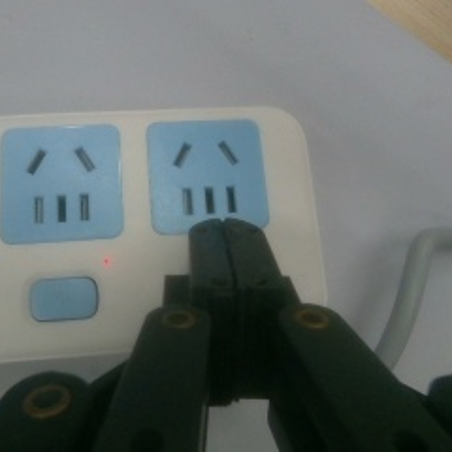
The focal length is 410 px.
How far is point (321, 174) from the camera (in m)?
0.157
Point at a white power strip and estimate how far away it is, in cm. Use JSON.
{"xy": [59, 204], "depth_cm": 11.5}
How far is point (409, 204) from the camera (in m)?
0.158
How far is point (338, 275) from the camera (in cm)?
15.0
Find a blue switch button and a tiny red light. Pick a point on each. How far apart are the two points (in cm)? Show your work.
Blue switch button: pixel (63, 296), depth: about 11.1 cm
Tiny red light: pixel (108, 262), depth: about 11.4 cm
Offset across the image: about 1.5 cm
Depth offset = 11.4 - 11.1 = 0.3 cm
Total distance = sqrt(offset across the image^2 + depth offset^2) = sqrt(1.5^2 + 0.3^2) = 1.5 cm
